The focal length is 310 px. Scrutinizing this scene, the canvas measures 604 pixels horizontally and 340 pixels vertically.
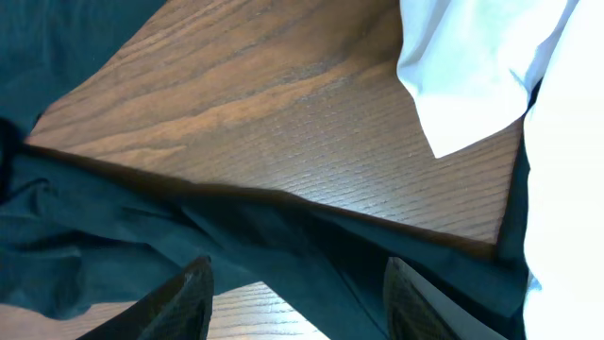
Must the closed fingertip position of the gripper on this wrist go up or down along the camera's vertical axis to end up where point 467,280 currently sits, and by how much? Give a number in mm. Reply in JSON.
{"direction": "down", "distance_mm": 37}

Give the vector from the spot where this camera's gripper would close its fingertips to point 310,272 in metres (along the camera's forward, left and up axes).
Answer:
(0.125, -0.008, -0.040)

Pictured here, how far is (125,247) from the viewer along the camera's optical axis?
26.2 cm

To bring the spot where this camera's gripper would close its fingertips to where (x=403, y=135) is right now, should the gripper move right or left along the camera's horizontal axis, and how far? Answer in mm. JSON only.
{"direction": "right", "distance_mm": 67}

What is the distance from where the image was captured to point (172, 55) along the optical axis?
0.229 meters

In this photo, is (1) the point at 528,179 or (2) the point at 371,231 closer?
(1) the point at 528,179

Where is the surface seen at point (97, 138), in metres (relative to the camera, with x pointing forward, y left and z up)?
(0.258, 0.171, 0.026)

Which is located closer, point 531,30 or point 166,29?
point 531,30

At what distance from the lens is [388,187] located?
20.4 centimetres

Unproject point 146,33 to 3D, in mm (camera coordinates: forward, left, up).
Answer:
(231, 116, 103)

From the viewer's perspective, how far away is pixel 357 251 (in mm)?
214

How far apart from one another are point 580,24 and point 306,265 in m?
0.206

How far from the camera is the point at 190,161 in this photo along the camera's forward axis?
0.239 m

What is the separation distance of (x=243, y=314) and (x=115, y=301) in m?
0.122

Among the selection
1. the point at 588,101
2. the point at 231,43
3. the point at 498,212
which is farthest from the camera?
the point at 231,43

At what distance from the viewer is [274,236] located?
0.225 metres

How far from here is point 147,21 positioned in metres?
0.230

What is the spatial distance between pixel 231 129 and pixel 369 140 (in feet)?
0.327

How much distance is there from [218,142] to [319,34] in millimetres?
105

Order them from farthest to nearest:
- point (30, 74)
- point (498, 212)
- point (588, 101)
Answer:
1. point (30, 74)
2. point (498, 212)
3. point (588, 101)

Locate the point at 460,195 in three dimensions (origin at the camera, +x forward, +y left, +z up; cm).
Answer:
(19.4, -10.2, -1.7)

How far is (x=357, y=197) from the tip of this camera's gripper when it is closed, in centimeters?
12.4

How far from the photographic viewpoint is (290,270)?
223 millimetres

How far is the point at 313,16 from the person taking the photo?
0.199m

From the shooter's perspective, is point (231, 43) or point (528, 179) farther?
point (231, 43)

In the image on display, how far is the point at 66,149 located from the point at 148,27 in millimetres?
134

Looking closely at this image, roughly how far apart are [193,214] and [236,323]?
3.85 inches
